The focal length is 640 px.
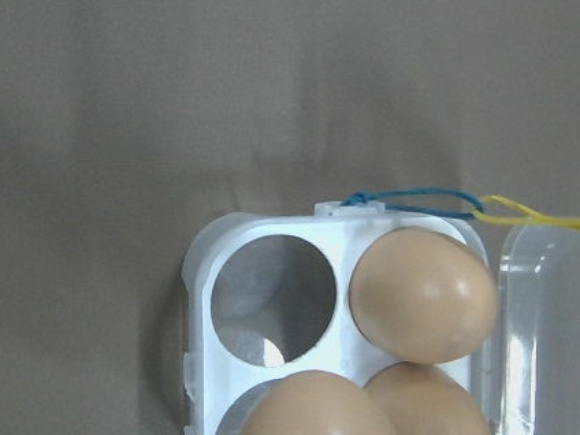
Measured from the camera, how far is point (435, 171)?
0.249 meters

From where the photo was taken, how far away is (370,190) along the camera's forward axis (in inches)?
9.46

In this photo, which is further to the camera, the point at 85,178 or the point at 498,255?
the point at 498,255

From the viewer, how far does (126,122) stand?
0.207 m

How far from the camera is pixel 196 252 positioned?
0.701 ft

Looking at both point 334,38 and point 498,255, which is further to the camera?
point 498,255

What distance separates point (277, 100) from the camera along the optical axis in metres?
0.224

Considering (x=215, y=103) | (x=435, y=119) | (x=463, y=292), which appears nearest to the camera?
(x=463, y=292)

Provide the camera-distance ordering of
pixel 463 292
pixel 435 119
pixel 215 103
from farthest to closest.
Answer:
pixel 435 119
pixel 215 103
pixel 463 292

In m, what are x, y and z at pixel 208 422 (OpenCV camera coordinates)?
(-0.025, 0.062, 0.197)

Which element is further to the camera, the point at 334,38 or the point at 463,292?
the point at 334,38

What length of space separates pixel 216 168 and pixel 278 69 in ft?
0.136

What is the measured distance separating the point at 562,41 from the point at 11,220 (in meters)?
0.223

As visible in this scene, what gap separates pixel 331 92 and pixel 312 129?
15 mm

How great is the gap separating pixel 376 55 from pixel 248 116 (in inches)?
2.17

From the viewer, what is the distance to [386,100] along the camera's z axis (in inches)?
9.38

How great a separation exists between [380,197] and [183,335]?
0.083m

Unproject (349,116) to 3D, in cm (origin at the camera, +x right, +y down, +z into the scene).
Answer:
(2.2, -3.7, 23.4)

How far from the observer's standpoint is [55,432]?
211 mm

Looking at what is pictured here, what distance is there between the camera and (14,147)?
196 mm

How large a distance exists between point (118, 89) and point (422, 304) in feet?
0.387

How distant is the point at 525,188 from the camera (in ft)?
0.868

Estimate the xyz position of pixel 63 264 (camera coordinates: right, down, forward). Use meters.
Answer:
(-0.073, 0.015, 0.206)
